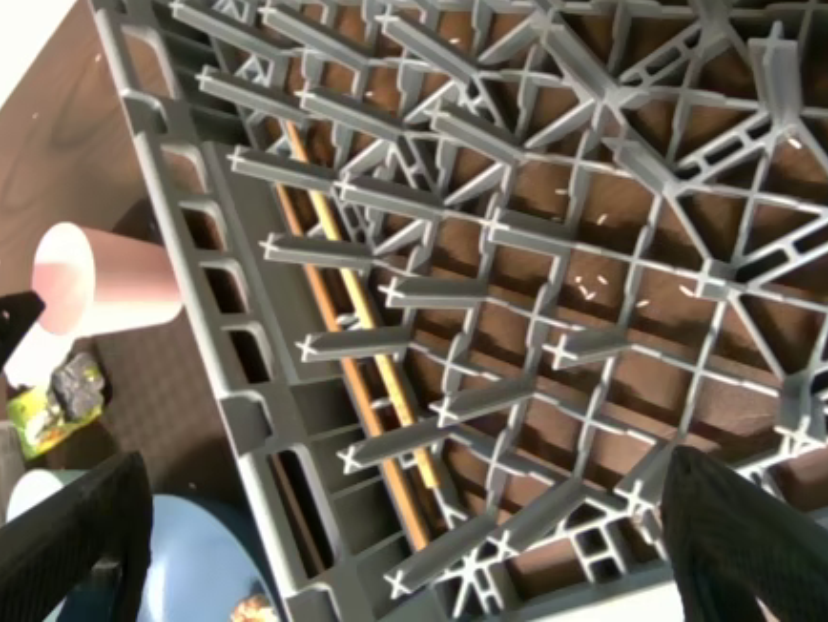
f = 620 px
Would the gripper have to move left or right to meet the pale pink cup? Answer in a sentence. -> Measured against the claw, the pale pink cup lies left.
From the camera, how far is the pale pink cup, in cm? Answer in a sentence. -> The pale pink cup appears at a camera distance of 39.5 cm.
